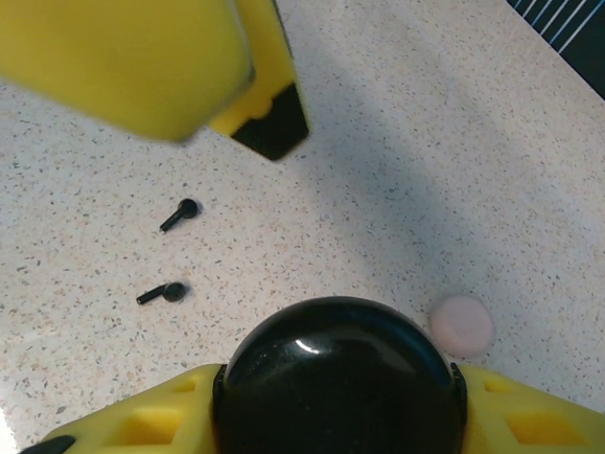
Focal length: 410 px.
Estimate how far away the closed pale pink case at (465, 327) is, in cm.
31.5
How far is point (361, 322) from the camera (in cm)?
7.7
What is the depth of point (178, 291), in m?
0.28
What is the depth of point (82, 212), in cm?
30.1
